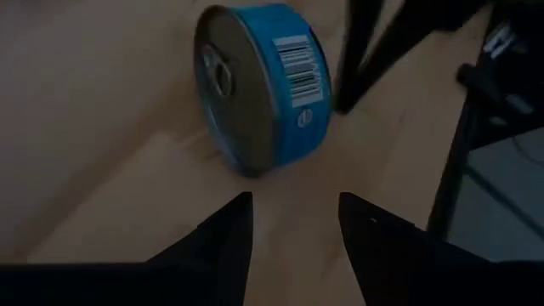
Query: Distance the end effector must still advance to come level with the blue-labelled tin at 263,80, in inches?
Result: approx. 0.7 inches
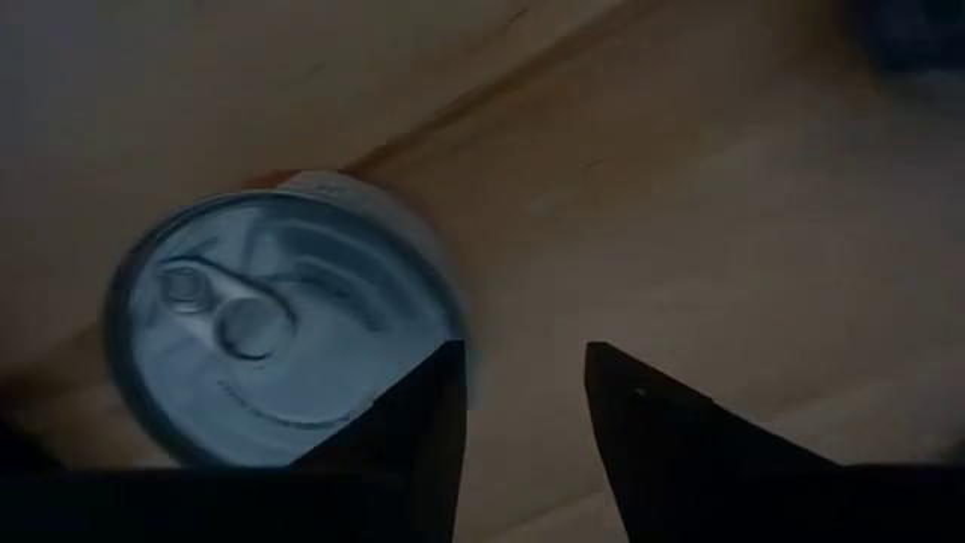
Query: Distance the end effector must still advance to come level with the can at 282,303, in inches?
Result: approx. 1.2 inches
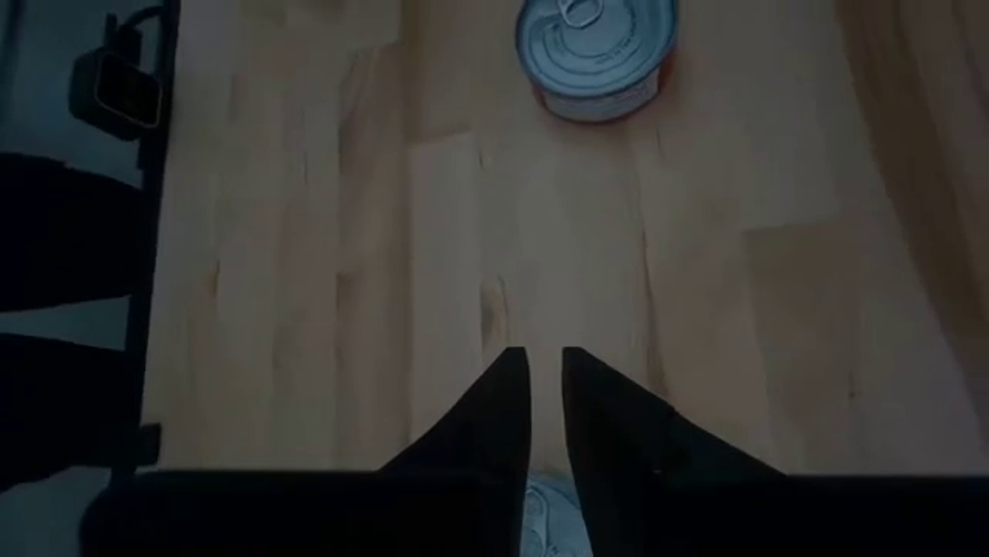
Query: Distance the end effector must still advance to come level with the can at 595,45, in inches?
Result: approx. 7.6 inches
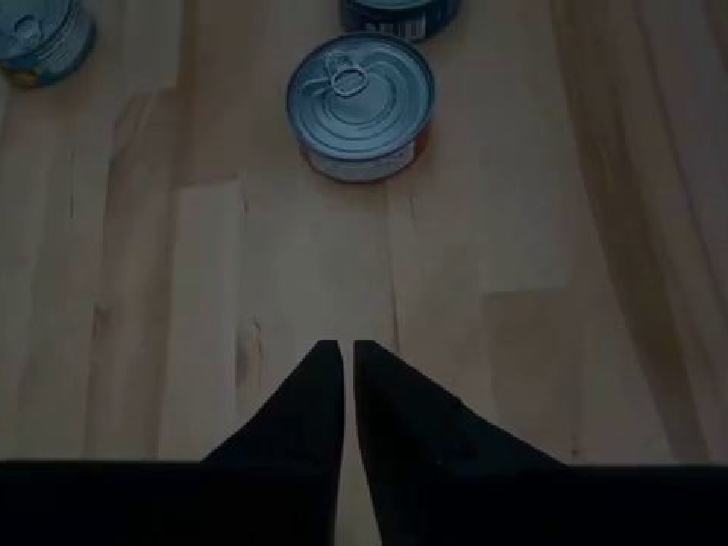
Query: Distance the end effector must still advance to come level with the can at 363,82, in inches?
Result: approx. 8.3 inches
